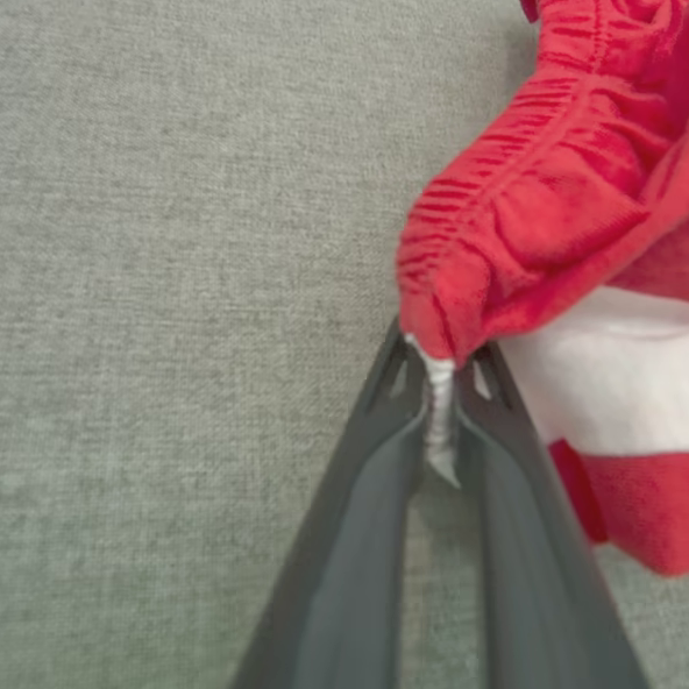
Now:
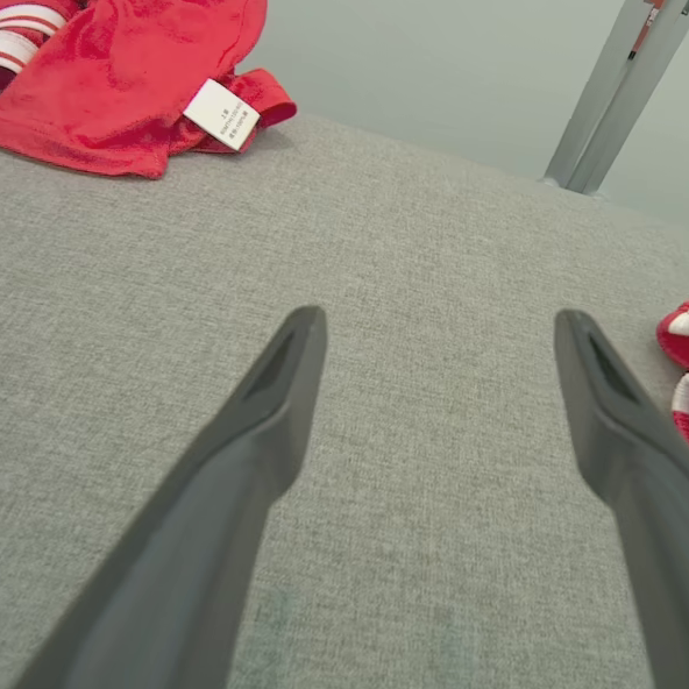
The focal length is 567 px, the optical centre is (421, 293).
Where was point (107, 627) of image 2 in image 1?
on the gripper
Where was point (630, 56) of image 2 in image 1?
out of view
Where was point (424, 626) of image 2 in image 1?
[89, 618]
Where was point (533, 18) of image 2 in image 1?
out of view
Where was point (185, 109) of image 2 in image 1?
out of view
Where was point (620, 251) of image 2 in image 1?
out of view
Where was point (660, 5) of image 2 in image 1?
out of view
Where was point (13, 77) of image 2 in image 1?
out of view
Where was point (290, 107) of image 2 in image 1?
out of view
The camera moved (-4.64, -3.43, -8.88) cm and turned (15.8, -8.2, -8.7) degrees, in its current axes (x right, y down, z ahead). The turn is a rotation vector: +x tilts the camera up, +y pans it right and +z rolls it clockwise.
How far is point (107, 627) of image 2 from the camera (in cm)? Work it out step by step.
Match in image 1: it moves with the camera, so can't triangulate
Estimated depth ≈ 5.3 cm
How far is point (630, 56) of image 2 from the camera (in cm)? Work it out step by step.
Match in image 1: out of view, so can't triangulate
Estimated depth ≈ 63.3 cm
